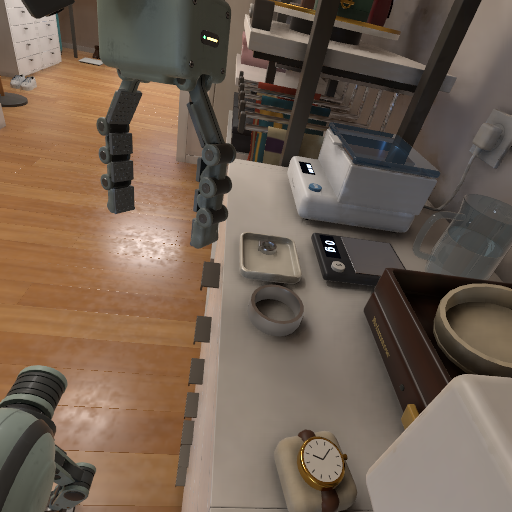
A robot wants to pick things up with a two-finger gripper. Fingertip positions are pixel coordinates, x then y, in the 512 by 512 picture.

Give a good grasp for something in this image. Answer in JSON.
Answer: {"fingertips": [[239, 302], [309, 325]]}

